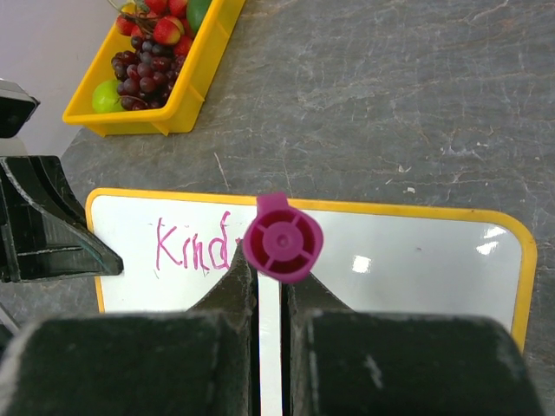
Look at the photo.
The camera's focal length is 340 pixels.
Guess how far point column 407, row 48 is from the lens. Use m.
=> 0.395 m.
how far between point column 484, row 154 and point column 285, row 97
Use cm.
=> 24.4 cm.
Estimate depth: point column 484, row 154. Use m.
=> 0.309 m.
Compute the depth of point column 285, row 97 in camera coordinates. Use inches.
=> 17.5 in.
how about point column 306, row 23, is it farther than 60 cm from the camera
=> No.
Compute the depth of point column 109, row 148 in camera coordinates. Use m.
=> 0.566 m.
